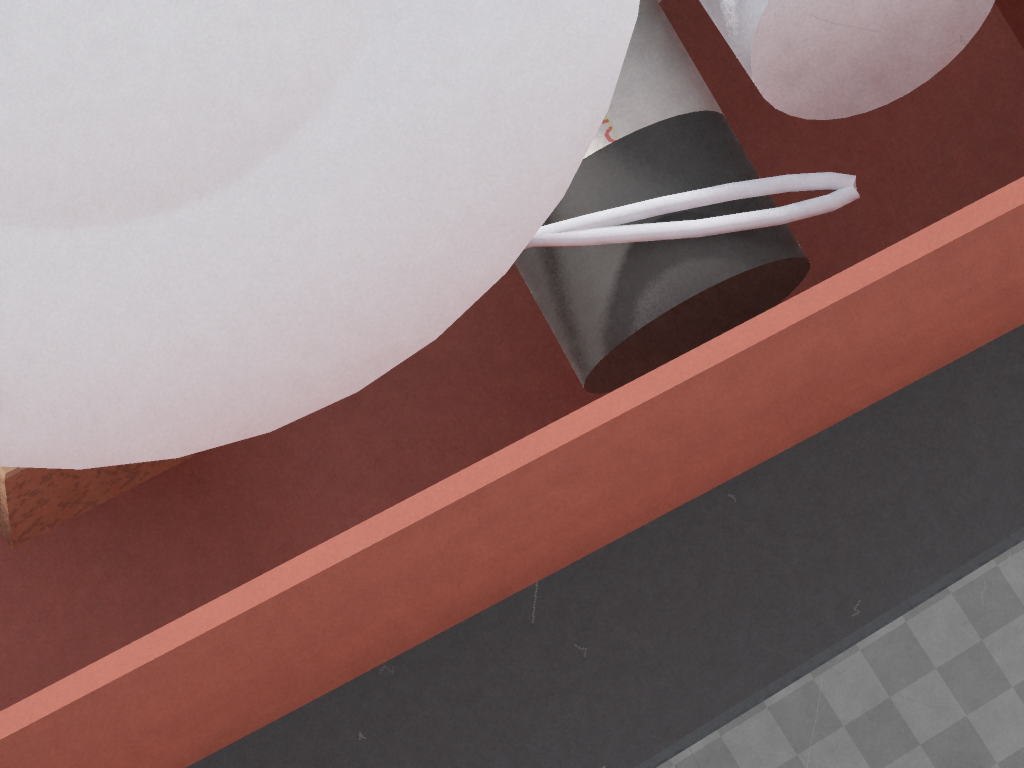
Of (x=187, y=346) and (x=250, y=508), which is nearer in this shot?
(x=187, y=346)

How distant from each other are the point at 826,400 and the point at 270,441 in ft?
0.48

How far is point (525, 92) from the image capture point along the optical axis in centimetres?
52.4

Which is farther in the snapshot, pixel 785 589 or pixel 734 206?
pixel 785 589

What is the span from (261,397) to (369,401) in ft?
0.34

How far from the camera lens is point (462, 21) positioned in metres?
0.52

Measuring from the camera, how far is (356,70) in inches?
20.73

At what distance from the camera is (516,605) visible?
25.17 inches

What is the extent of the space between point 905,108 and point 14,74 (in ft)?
0.83

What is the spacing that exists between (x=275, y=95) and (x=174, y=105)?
0.83 inches

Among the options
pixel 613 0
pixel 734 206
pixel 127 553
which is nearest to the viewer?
pixel 613 0

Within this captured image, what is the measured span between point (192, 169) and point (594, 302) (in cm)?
9.6

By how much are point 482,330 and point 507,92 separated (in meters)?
0.14

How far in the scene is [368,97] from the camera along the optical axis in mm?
528

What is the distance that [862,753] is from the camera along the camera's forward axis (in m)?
1.46

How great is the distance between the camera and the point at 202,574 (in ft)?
2.09

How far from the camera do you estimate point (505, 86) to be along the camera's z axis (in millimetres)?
524

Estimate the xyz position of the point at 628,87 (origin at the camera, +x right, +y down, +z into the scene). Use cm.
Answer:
(2.6, -6.7, 56.7)

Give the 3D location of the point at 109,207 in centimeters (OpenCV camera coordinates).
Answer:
(-8.6, -3.8, 53.3)

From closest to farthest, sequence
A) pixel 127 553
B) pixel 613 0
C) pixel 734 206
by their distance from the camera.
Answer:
pixel 613 0 < pixel 734 206 < pixel 127 553

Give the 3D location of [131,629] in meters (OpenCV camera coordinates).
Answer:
(-0.096, 0.062, 0.635)

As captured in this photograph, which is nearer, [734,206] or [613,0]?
[613,0]

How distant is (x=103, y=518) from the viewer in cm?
64.1
